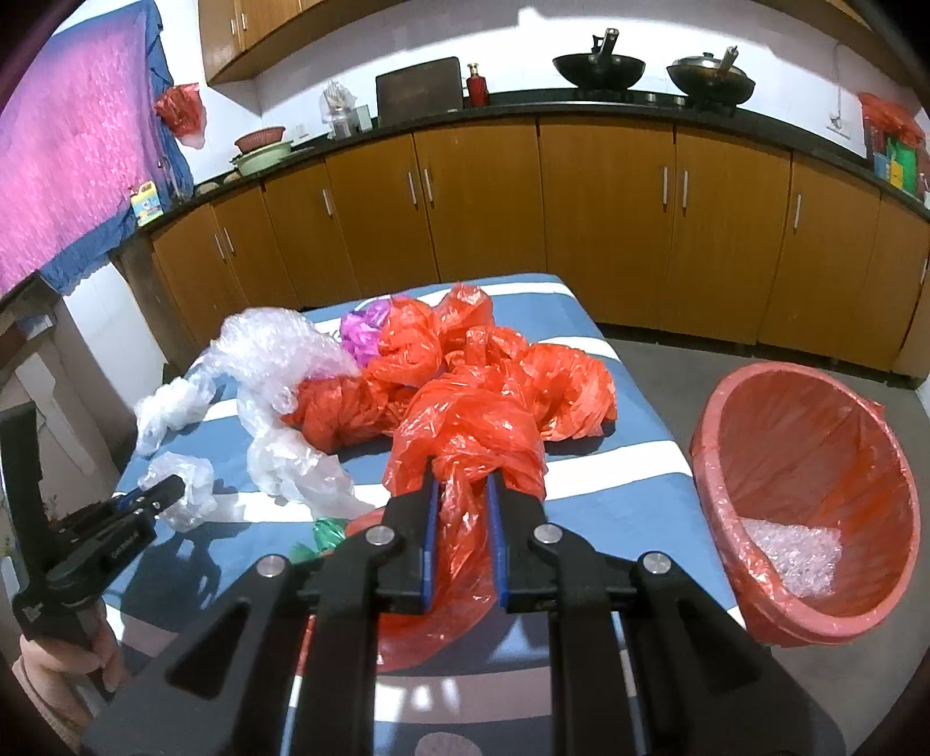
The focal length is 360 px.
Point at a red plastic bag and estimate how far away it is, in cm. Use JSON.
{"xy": [573, 395], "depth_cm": 21.1}
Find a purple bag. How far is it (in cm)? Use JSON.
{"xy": [360, 326], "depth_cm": 30.0}
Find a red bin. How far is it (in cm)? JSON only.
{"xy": [760, 426], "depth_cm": 28.6}
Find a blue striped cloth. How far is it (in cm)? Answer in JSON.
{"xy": [621, 489], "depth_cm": 20.3}
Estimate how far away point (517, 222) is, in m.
0.992
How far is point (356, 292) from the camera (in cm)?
138.4
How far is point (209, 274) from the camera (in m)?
1.062
